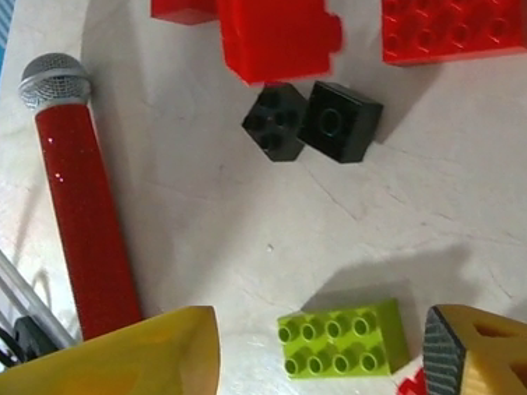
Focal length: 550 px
how much sideways and how much vertical for the gripper to target the lime lego The gripper is lined up with the lime lego once it moves 1.1 cm right and 13.5 cm down.
how much sideways and how much vertical for the gripper to target the red brick The gripper is lined up with the red brick once it moves 5.9 cm right and 1.2 cm up.
Along the line the hand is pointing, how far ahead of the fingertips does the red brick lie? Depth-wise, along the approach, the red brick lies in front of the fingers by 16.1 cm.
